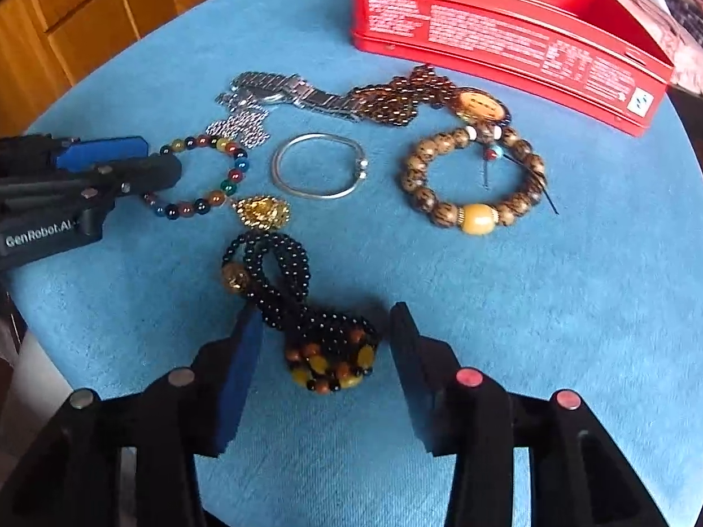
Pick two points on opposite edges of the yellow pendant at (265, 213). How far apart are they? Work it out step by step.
Real span ≈ 2.5 cm
Endpoints: (236, 213), (289, 213)
Apparent span = 289 − 236 = 53 px
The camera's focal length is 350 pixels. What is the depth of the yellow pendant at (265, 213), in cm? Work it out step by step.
Distance = focal length × real span / apparent span = 350 × 2.5 / 53 = 16.5 cm
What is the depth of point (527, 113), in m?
0.19
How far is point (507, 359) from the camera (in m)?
0.11
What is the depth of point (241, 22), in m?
0.30
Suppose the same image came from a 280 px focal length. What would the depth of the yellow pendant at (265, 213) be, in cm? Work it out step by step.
Distance = focal length × real span / apparent span = 280 × 2.5 / 53 = 13.2 cm
